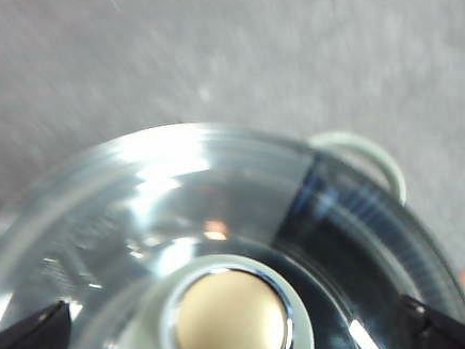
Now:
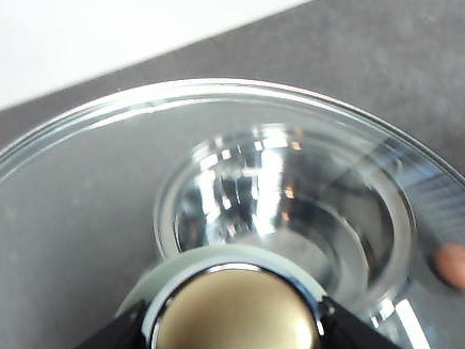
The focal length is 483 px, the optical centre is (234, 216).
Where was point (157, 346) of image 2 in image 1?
moved
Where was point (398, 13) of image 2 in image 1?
out of view
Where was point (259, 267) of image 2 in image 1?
moved
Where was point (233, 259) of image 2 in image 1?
moved
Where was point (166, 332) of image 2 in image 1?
moved
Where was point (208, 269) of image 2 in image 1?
moved
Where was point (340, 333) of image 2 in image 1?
on the gripper
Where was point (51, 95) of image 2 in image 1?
out of view
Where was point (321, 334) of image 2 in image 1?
on the gripper
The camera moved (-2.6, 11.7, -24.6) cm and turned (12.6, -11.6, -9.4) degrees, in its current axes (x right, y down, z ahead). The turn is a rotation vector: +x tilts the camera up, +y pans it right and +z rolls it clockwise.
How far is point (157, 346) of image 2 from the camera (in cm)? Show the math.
Match in image 1: it moved, so can't triangulate
Depth ≈ 10.4 cm
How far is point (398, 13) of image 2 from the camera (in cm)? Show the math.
Match in image 1: out of view, so can't triangulate
Depth ≈ 89.7 cm
